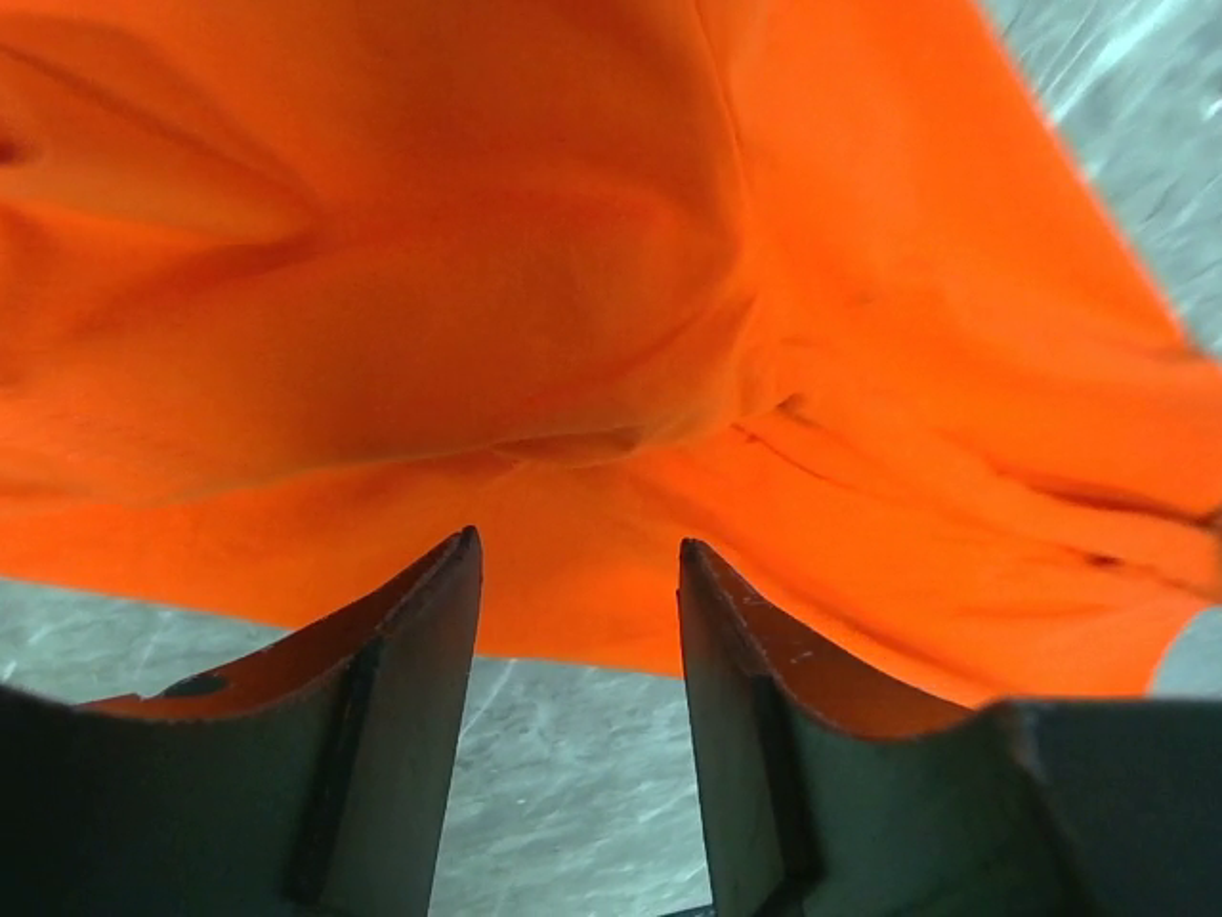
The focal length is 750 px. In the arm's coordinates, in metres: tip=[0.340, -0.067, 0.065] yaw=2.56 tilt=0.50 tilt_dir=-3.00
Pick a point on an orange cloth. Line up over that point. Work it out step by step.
Orange cloth: at (604, 281)
Spot straight below the gripper: (530, 467)
Error right in the image ≈ 0.016 m
Error up in the image ≈ 0.044 m
Image right, in the arm's axes = (cos(yaw), sin(yaw)) = (cos(2.56), sin(2.56)) = (-0.836, 0.549)
Image up, in the arm's axes = (-sin(yaw), cos(yaw)) = (-0.549, -0.836)
Move = error right * image right + error up * image up = 0.016 * (-0.836, 0.549) + 0.044 * (-0.549, -0.836) = (-0.038, -0.028) m
Goal = tip + move = (0.340, -0.067) + (-0.038, -0.028) = (0.302, -0.095) m
Length of the move = sqrt((-0.038)^2 + (-0.028)^2) = 0.047 m
Lined up to begin with (within 0.02 m)? 0.047 >= 0.02, so no
